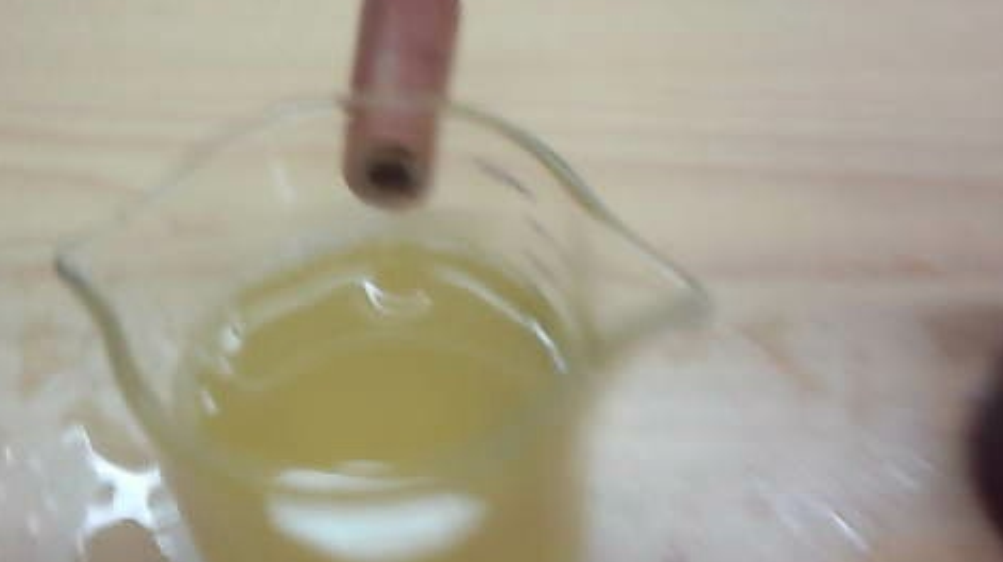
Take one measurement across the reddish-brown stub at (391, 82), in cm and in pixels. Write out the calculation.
Actual size ≈ 1.5 cm
Edges: (351, 76), (446, 92)
Size in the image = √((446 - 351)² + (92 - 76)²) = 96 px
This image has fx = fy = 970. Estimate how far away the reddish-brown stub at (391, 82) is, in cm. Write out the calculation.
Distance from the camera = focal length · actual size / size in the image = 970 · 1.5 / 96 = 15.2 cm
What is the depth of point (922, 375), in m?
0.157
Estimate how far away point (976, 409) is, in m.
0.152
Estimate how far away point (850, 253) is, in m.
0.176
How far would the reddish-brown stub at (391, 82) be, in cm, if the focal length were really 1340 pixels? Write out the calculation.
Distance from the camera = focal length · actual size / size in the image = 1340 · 1.5 / 96 = 20.9 cm
